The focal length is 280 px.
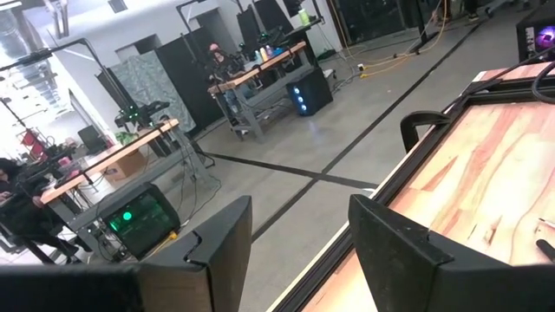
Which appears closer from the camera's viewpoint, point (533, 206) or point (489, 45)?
point (533, 206)

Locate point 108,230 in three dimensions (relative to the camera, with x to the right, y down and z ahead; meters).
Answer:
(-1.438, 0.603, 2.350)

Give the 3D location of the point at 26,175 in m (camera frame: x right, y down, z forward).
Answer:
(-2.059, 0.137, 2.261)

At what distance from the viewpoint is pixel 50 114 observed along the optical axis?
3868 millimetres

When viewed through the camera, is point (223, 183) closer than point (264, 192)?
No

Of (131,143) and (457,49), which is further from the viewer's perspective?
(457,49)

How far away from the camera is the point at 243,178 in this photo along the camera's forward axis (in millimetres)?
2963

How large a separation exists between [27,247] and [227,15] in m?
4.301

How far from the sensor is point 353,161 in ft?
7.670

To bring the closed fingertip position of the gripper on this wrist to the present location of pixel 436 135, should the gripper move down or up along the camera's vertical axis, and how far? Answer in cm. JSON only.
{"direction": "up", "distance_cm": 6.5}

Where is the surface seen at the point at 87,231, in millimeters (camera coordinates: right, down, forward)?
(-1605, 612, 2324)

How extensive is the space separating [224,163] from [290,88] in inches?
51.75

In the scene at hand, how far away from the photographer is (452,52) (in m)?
3.454

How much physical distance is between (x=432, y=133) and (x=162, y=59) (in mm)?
5053

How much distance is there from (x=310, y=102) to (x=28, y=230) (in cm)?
320.5

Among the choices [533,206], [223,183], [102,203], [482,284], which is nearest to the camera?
[482,284]

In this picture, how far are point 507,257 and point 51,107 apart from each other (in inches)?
197.53

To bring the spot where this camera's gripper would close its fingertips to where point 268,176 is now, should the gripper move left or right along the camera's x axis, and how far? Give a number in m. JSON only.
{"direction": "left", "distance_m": 0.116}

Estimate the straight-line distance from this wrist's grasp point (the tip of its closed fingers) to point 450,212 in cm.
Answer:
37.6

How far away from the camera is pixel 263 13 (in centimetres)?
404.9

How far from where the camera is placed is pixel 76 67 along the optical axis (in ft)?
13.130

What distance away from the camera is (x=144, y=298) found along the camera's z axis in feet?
0.116

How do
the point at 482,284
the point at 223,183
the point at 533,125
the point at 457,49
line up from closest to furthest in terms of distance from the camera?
the point at 482,284 < the point at 533,125 < the point at 223,183 < the point at 457,49

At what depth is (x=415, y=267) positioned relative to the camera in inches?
2.54

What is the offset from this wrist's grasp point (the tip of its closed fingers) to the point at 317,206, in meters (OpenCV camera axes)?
(0.266, 0.325, 1.903)

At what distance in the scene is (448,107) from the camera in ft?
2.059

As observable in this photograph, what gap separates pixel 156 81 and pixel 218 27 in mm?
1435
